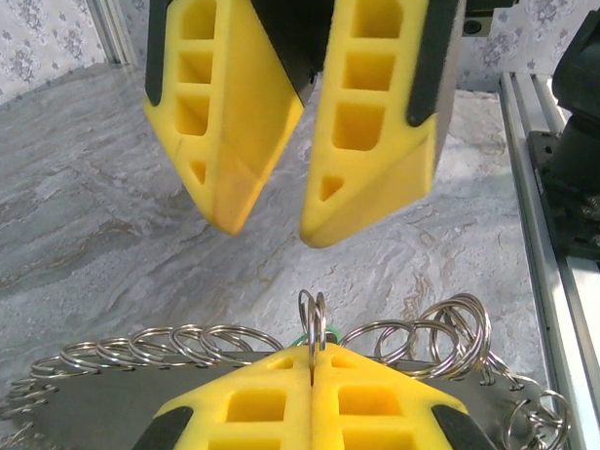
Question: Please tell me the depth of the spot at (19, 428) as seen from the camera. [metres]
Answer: Approximately 0.218 m

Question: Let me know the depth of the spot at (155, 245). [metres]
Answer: Approximately 0.333 m

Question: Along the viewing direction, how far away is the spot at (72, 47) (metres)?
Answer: Approximately 0.699 m

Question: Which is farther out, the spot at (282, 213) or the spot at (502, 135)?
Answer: The spot at (502, 135)

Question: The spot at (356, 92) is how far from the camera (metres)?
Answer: Approximately 0.082 m

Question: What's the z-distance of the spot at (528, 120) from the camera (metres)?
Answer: Approximately 0.480 m

